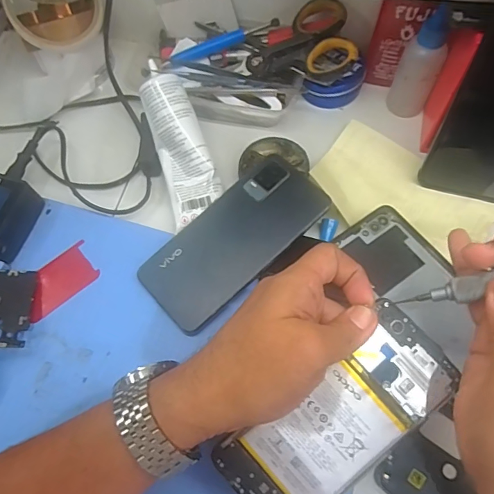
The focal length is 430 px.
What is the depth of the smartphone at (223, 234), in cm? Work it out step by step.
Opposite edges: (161, 307), (308, 174)
Real size parallel to the image plane: about 16.3 cm
Apparent size = sqrt((308 - 161)^2 + (307 - 174)^2) = 198 px
Depth = focal length * real size / apparent size = 430 * 16.3 / 198 = 35.4 cm
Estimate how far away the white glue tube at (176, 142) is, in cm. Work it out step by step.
Opposite edges: (153, 72), (193, 220)
Real size parallel to the image plane: about 13.4 cm
Apparent size = sqrt((193 - 153)^2 + (220 - 72)^2) = 153 px
Depth = focal length * real size / apparent size = 430 * 13.4 / 153 = 37.7 cm
